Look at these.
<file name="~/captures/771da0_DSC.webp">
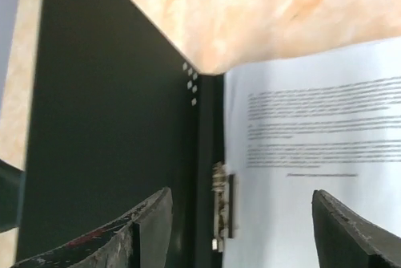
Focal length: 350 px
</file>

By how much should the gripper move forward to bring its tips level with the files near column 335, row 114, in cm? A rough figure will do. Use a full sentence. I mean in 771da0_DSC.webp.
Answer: The along-axis distance from the fingertips to the files near column 335, row 114 works out to 17 cm.
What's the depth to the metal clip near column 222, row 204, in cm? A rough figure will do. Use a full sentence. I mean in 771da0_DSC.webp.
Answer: The camera sees the metal clip near column 222, row 204 at a depth of 39 cm.
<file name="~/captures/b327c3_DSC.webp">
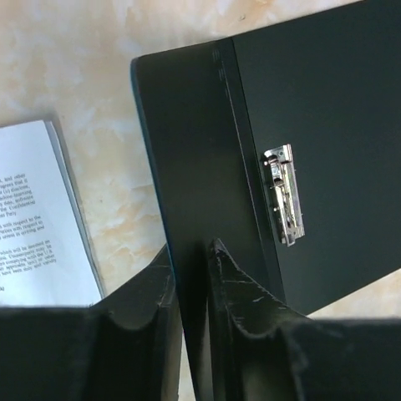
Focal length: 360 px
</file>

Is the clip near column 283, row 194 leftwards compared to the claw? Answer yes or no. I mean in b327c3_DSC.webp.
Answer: No
